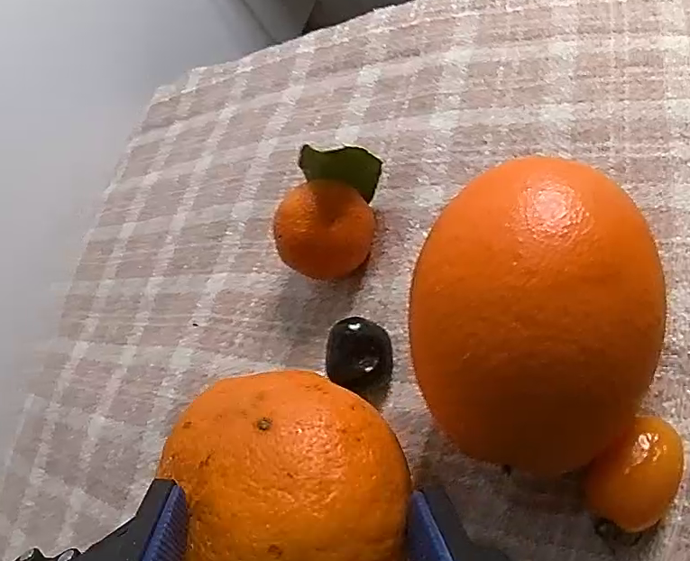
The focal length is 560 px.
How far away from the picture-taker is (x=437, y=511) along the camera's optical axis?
10.7cm

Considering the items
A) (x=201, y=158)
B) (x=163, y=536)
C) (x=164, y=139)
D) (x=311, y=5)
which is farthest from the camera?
(x=311, y=5)

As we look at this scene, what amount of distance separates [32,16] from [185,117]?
0.16 m

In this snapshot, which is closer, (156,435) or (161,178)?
(156,435)

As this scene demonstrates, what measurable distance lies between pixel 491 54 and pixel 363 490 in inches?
7.60

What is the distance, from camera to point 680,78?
174mm

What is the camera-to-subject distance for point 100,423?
0.822ft

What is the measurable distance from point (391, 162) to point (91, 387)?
7.46 inches

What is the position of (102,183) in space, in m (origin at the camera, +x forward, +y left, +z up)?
(0.390, 0.181, 0.078)

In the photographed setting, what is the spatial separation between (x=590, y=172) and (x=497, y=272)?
0.04 metres

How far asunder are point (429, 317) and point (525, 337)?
0.02m

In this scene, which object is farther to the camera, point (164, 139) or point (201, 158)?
point (164, 139)

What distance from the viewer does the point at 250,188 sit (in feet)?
0.89

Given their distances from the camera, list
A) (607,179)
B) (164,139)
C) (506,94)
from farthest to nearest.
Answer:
1. (164,139)
2. (506,94)
3. (607,179)

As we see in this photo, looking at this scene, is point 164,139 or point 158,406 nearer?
point 158,406

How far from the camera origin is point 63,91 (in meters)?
0.36

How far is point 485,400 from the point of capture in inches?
4.36

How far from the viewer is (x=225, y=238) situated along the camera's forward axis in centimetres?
26.3

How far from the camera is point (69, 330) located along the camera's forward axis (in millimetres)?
312

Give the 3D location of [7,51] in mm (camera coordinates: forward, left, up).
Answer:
(323, 233, 174)

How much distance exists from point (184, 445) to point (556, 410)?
3.57 inches

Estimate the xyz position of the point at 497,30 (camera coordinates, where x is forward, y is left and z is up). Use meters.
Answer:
(0.234, -0.072, 0.117)

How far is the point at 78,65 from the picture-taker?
0.37m
